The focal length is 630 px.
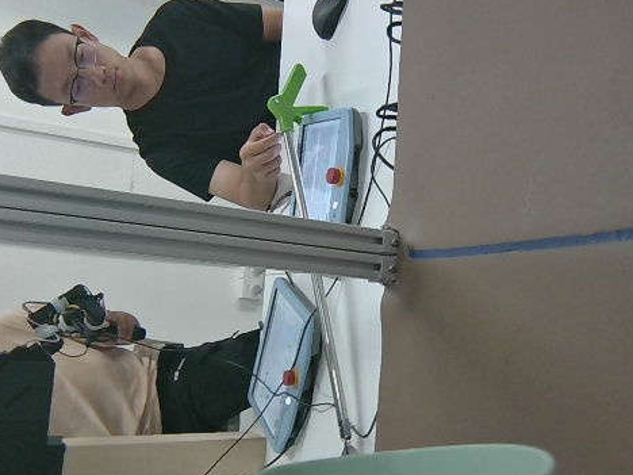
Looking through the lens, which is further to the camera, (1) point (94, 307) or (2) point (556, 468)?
(1) point (94, 307)

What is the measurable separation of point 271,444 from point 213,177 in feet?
2.122

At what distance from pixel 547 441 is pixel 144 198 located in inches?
17.70

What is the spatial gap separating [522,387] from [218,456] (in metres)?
0.914

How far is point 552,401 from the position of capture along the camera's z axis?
1.738ft

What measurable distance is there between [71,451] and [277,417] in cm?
39.2

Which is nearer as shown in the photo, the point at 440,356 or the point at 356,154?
the point at 440,356

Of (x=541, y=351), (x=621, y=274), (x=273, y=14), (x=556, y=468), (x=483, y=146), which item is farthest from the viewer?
(x=273, y=14)

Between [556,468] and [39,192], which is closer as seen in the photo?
[556,468]

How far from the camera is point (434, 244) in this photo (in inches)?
28.02

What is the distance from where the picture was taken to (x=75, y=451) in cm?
121.1

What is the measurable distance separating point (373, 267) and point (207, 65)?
3.219ft

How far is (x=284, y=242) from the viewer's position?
71.3 centimetres

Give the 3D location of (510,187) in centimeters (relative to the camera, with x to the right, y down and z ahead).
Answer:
(19.1, -4.9, 61.0)

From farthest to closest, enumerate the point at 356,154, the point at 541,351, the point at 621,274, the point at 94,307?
the point at 94,307 > the point at 356,154 > the point at 541,351 > the point at 621,274

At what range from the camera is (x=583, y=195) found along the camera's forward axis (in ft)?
1.730

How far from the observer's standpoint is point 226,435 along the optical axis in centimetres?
137.3

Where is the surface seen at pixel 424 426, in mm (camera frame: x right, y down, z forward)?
(120, 212, 689)

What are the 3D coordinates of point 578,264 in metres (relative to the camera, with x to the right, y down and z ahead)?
(0.223, 0.023, 0.522)

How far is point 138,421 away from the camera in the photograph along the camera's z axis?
1665mm

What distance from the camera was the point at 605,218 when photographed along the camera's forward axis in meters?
0.504

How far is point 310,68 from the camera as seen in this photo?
4.428ft

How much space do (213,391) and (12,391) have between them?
0.531 m
